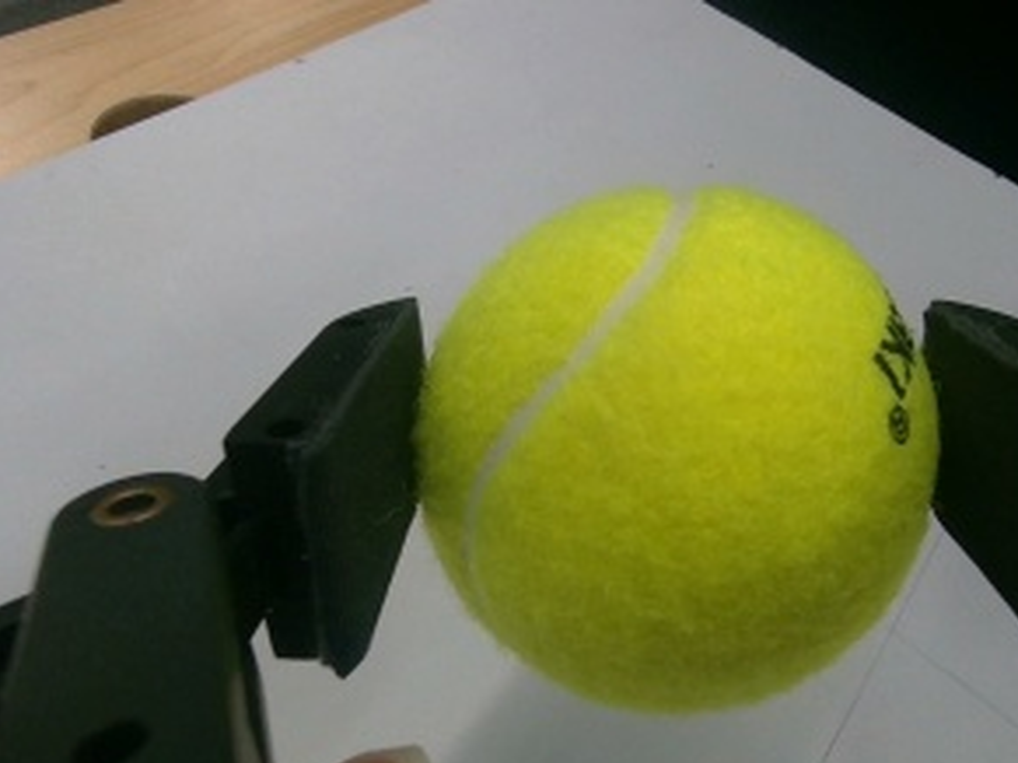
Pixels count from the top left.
the tennis ball near (676, 449) measured width: 6.6 cm.
the tennis ball near (676, 449) range from camera: 8.3 cm.
